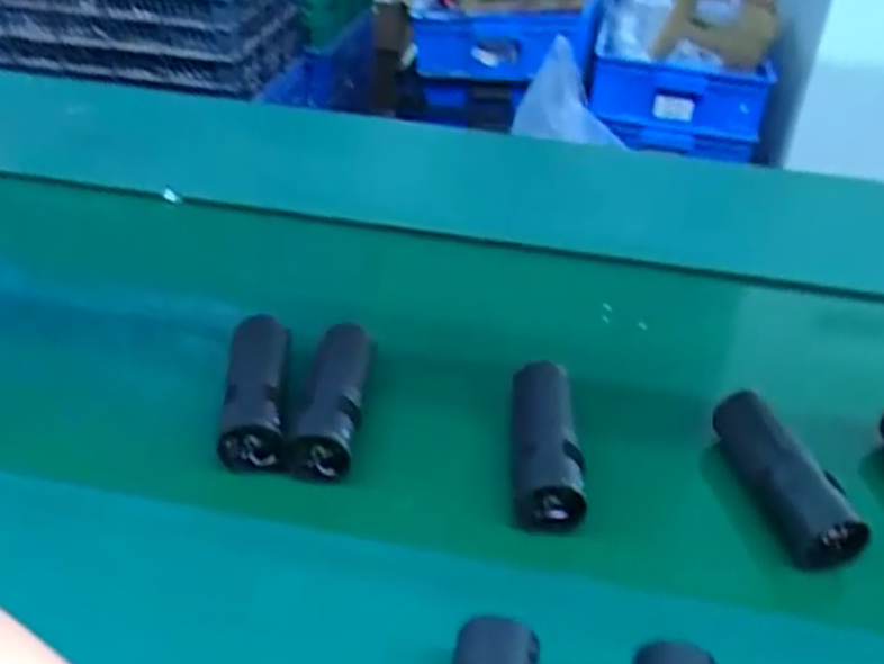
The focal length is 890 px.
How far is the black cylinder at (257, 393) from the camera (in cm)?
78.7
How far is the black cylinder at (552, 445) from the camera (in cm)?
75.2
